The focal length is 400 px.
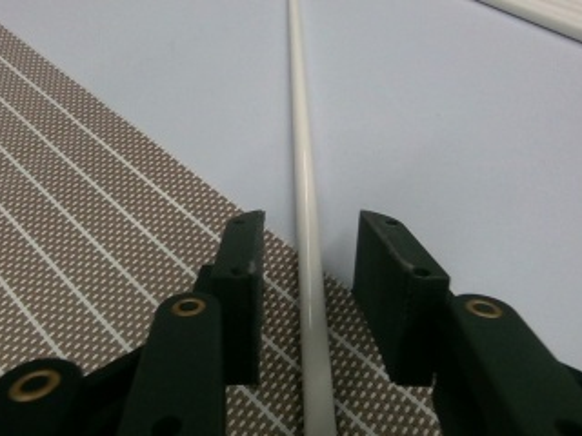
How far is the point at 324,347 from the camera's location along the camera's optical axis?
102 mm

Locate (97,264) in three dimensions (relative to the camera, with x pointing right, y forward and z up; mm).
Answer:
(-57, 114, -14)

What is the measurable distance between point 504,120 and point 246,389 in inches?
5.06

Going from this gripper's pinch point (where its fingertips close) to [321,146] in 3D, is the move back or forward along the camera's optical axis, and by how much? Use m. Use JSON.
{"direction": "forward", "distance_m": 0.026}

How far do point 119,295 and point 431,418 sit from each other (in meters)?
0.087

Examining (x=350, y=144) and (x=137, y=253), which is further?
(x=350, y=144)

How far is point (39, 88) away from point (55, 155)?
0.040 metres

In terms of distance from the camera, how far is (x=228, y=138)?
0.141 meters

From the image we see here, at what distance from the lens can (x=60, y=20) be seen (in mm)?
180

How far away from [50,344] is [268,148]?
0.089 meters

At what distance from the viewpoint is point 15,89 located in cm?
15.4

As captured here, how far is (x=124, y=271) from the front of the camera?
0.371ft

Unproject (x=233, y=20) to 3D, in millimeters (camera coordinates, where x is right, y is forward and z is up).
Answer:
(-26, 179, 90)

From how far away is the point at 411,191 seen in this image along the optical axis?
13.0 centimetres

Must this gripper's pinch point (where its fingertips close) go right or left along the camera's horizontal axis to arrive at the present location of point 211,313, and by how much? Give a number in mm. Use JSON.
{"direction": "left", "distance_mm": 19}

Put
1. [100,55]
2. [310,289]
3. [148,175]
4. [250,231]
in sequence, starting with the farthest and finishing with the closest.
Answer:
[100,55] → [148,175] → [310,289] → [250,231]

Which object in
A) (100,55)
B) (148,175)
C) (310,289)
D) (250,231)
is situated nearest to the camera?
(250,231)

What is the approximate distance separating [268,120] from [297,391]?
9.3 cm

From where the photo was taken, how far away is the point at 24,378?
54mm

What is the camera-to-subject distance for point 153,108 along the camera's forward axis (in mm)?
150

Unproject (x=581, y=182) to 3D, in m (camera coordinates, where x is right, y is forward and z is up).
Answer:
(0.095, 0.132, 0.012)

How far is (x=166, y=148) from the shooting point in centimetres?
13.9

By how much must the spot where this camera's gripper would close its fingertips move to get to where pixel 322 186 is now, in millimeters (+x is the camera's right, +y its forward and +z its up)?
(5, 17, 18)

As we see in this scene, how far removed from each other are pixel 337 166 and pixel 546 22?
0.400 ft

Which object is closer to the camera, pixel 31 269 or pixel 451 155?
pixel 31 269

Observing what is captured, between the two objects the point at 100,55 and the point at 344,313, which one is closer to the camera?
the point at 344,313

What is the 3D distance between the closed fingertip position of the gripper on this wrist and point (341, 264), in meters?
0.011
